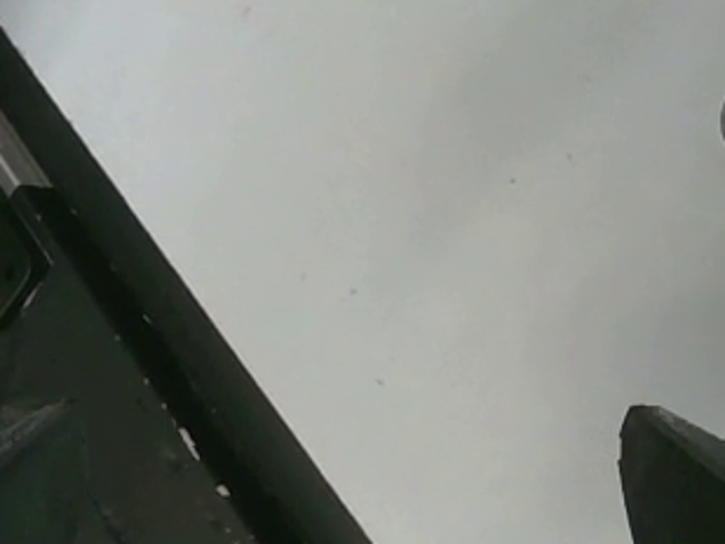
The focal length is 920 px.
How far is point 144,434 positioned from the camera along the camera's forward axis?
390 mm

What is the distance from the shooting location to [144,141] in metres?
0.39

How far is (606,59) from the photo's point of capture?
0.29 meters

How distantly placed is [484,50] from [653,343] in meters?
0.11

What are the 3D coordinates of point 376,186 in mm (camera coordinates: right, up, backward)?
(5, 31, -335)

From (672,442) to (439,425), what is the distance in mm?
201

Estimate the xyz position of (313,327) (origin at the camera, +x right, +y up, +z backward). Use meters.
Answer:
(-0.019, -0.021, -0.349)

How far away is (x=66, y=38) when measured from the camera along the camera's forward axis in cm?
41.8

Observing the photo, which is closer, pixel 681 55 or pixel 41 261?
pixel 681 55

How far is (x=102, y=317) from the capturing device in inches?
15.81

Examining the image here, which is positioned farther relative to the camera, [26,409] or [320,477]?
[26,409]

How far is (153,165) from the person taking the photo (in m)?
0.39

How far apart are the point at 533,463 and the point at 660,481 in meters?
0.18

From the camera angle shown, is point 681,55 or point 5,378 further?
point 5,378

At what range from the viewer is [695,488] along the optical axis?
114 millimetres

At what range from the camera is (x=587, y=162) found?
0.970 feet

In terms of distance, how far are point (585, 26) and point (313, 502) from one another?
0.655ft

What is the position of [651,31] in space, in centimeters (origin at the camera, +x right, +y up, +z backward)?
(8.9, 7.4, -28.6)

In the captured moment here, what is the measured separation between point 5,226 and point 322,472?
192 mm

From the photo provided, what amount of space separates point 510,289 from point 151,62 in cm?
18.7

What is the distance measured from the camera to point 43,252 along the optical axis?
418 millimetres

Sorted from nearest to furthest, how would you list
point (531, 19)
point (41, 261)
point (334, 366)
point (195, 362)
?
1. point (531, 19)
2. point (334, 366)
3. point (195, 362)
4. point (41, 261)

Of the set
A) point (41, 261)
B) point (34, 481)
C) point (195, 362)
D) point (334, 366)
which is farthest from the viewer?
point (41, 261)
